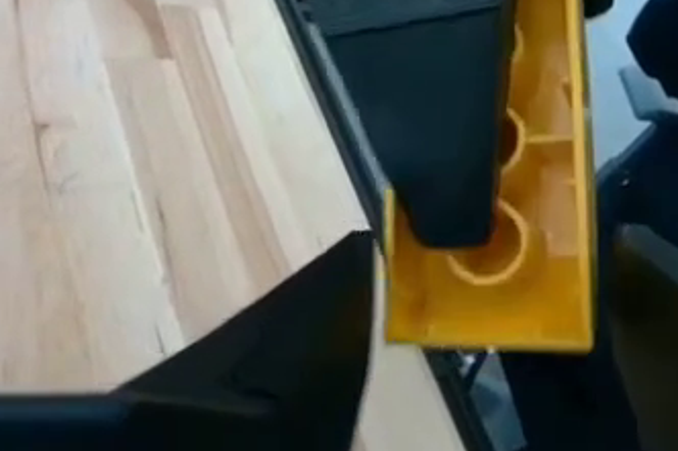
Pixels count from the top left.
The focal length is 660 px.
Q: In 3D, how far are the fingertips from the yellow rectangular plastic brick near (499,294)? Use mm.
A: About 13 millimetres
